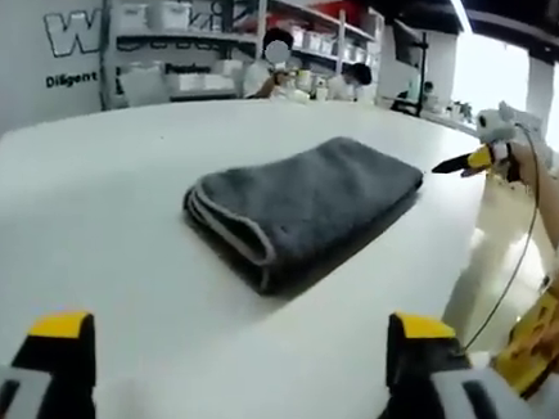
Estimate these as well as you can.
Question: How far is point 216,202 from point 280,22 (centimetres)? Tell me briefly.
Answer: The distance separating point 216,202 and point 280,22 is roughly 390.8 centimetres.

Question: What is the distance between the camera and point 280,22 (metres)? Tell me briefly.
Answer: Point 280,22 has a depth from the camera of 3.161 metres.

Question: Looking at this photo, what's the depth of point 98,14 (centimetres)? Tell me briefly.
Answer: In this image, the depth of point 98,14 is roughly 160.2 centimetres.

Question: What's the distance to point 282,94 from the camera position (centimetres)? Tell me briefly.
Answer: The z-distance from the camera to point 282,94 is 157.9 centimetres.

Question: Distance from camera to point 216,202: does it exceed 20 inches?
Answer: no

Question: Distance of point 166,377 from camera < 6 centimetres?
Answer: no

